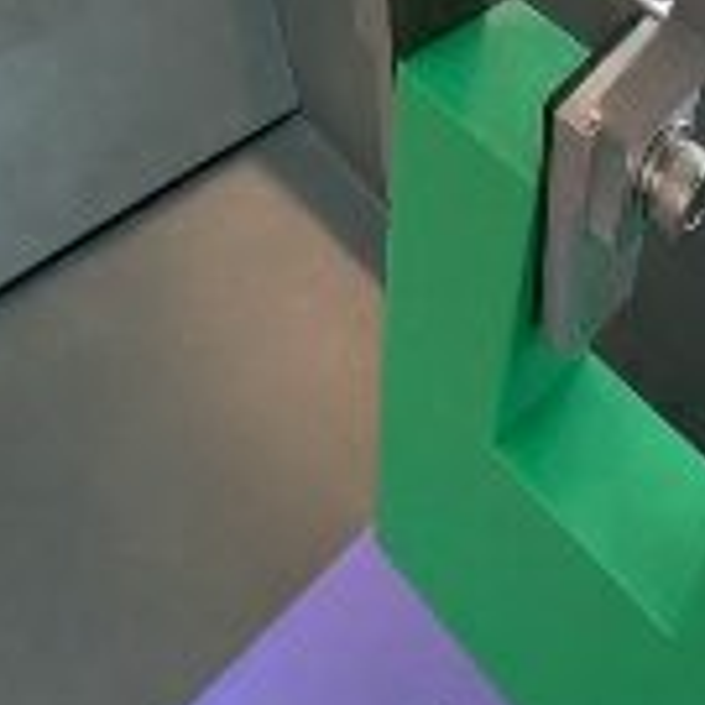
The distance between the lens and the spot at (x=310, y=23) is 505 millimeters.
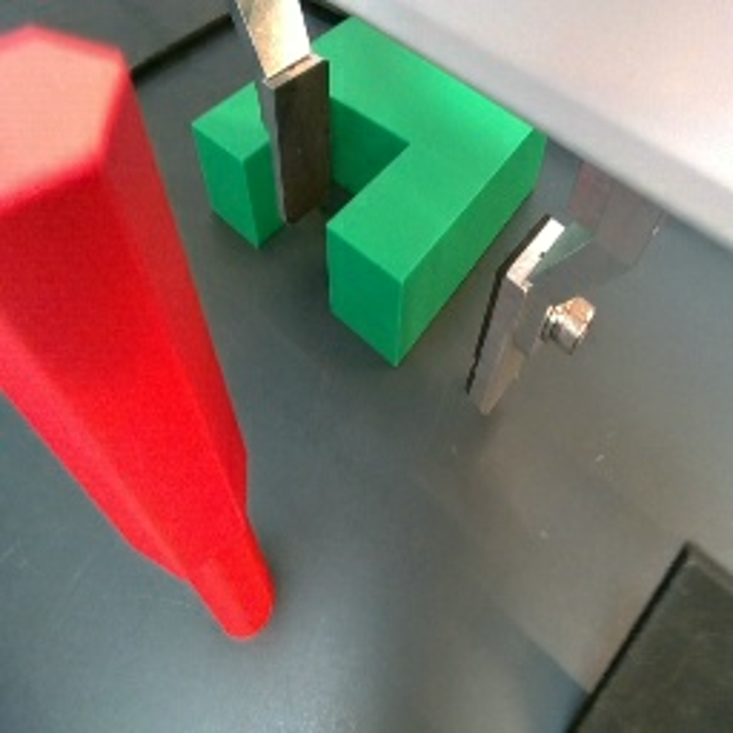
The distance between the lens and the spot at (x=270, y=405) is 144 millimeters.
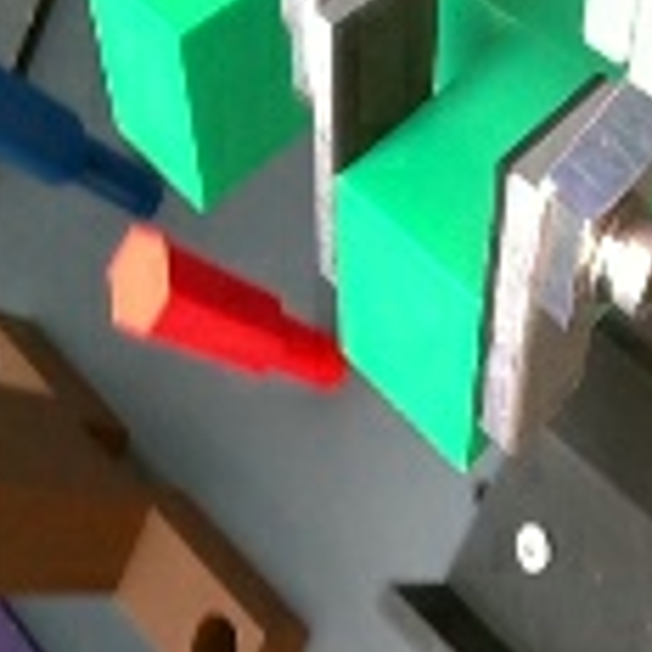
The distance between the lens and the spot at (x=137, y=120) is 197 millimeters.
